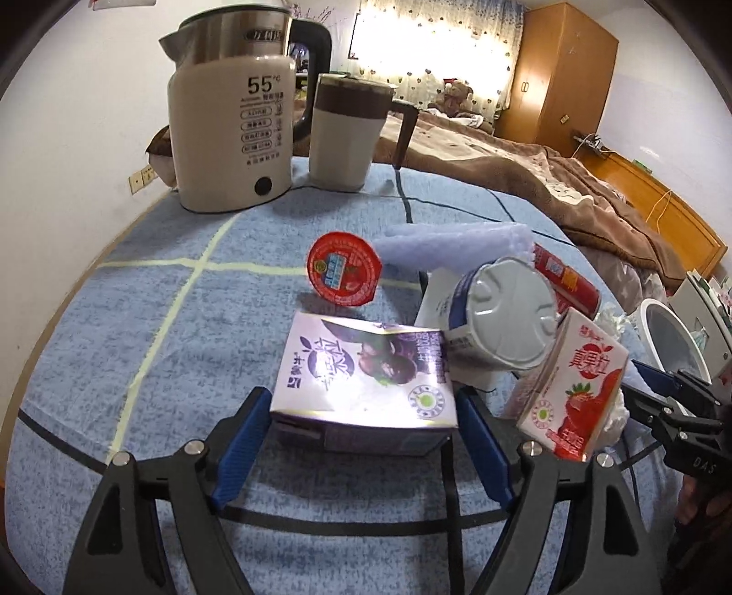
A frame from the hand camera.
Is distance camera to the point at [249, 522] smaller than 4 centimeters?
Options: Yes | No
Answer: No
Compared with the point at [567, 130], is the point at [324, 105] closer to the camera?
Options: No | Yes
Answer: Yes
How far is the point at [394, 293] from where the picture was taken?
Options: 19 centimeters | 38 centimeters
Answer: 19 centimeters
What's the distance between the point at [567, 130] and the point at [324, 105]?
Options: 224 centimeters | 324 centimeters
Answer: 224 centimeters
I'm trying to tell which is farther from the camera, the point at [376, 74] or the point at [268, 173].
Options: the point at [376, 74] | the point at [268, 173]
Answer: the point at [376, 74]
